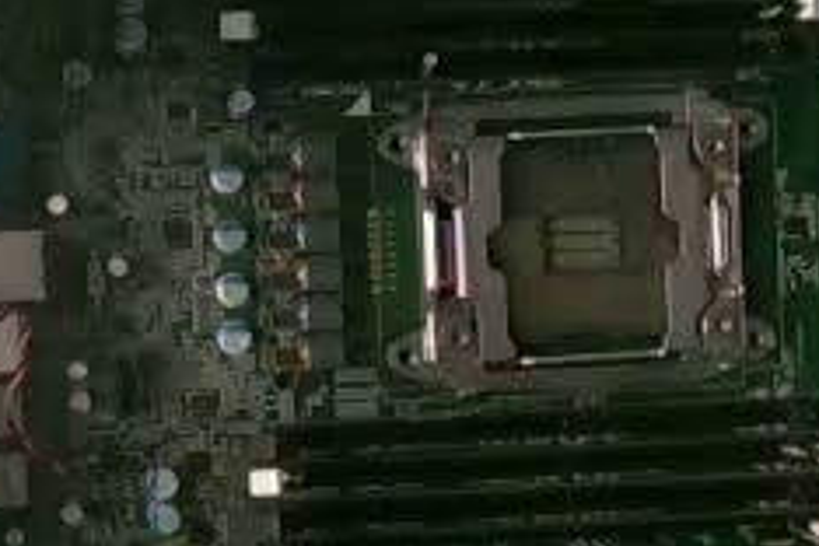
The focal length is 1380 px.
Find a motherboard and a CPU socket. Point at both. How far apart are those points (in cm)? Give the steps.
Motherboard: at (540, 383), depth ≈ 35.9 cm
CPU socket: at (586, 239), depth ≈ 36.0 cm
Difference across the image ≈ 3.9 cm
Depth difference = 36.0 − 35.9 = 0.1 cm
Straight-line distance = √(difference across the image² + depth difference²) = √(3.9² + 0.1²) = 3.9 cm
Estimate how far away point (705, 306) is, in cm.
35.9
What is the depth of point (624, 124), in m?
0.360
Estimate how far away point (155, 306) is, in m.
0.358
